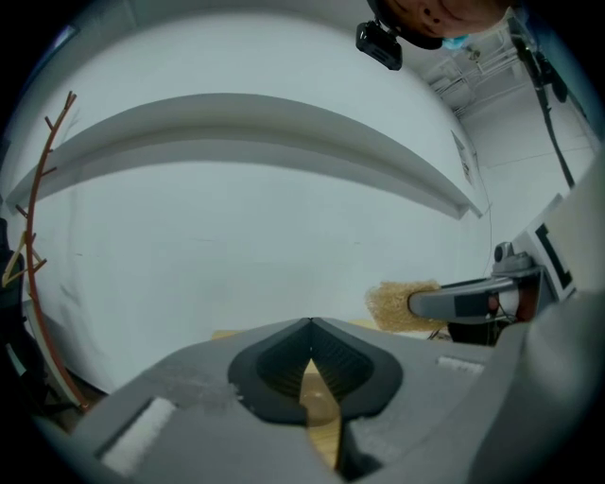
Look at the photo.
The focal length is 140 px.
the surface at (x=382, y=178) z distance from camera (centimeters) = 59
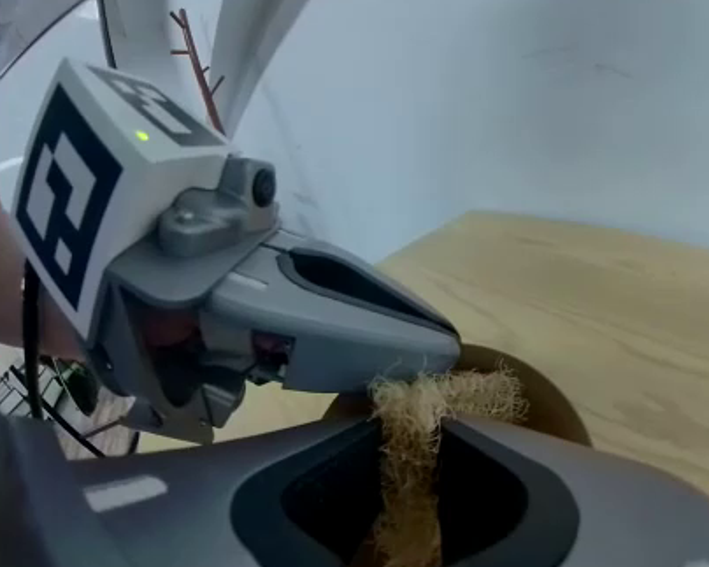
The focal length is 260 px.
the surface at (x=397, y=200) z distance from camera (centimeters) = 63
